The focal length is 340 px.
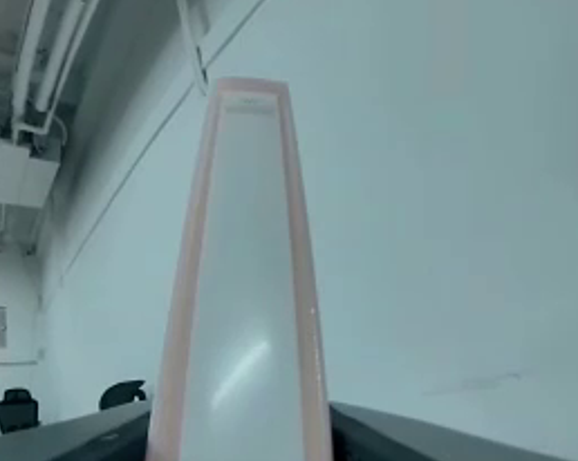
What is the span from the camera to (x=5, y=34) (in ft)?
6.214

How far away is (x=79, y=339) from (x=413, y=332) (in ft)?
8.309

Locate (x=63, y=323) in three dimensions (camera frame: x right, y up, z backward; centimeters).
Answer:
(-211.4, -89.1, -272.1)

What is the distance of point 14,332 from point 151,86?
4566 mm

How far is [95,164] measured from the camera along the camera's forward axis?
2184 millimetres

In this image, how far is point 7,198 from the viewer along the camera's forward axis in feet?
8.604

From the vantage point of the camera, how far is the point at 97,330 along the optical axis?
6.144 ft

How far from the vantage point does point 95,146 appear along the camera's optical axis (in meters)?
2.222

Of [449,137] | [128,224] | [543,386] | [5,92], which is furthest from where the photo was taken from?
[5,92]

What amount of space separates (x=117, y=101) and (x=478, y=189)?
2.115 m

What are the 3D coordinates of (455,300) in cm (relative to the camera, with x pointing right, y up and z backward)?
(27.2, -11.3, -52.4)

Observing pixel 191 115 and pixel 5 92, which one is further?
pixel 5 92

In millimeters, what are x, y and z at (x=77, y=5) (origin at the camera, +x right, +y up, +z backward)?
(-971, 1082, -1239)

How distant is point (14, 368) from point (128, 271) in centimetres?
419.1

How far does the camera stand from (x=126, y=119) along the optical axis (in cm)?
174.6

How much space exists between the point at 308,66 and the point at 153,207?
892mm

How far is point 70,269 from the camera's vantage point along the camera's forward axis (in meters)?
2.546

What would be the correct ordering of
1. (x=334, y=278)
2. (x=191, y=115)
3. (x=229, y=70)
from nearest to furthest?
(x=334, y=278) → (x=229, y=70) → (x=191, y=115)

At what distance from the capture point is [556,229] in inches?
16.93

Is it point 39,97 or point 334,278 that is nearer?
point 334,278

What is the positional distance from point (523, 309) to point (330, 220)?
0.395 meters

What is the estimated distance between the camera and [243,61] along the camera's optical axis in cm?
97.6
